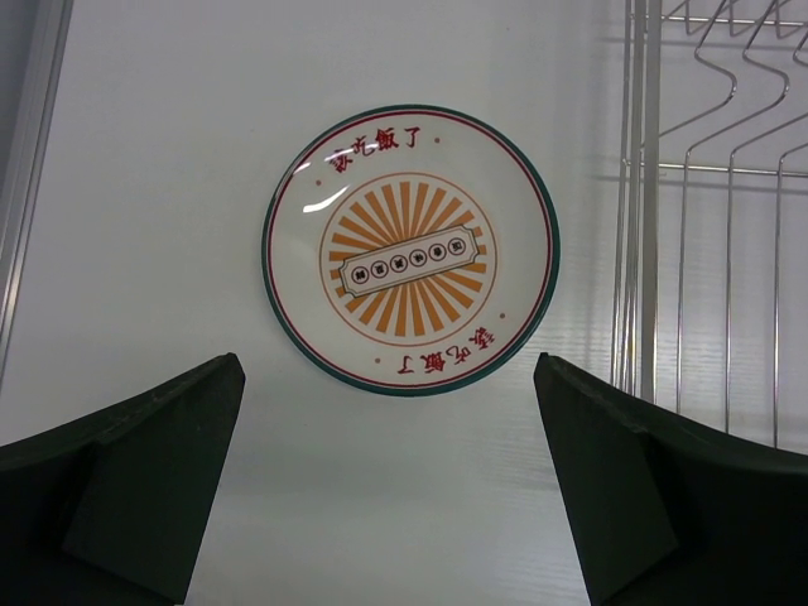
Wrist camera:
The plate width? Round it. Tell me briefly.

Around 8 in across.

what is distance of the plate to the camera
Round it. Tell me briefly.

Estimated at 14 in.

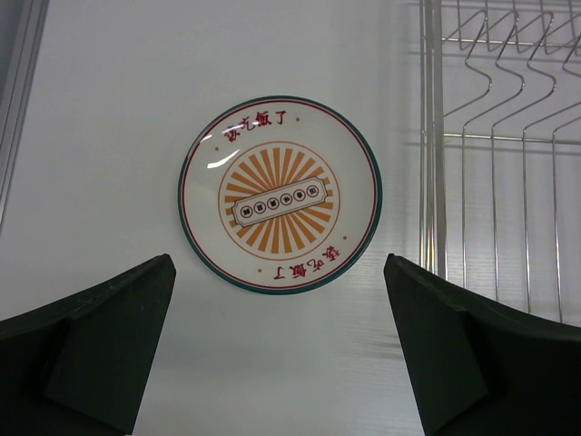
what is distance of the plate to the camera
Round it. Tell me briefly.

Estimated at 14 in.

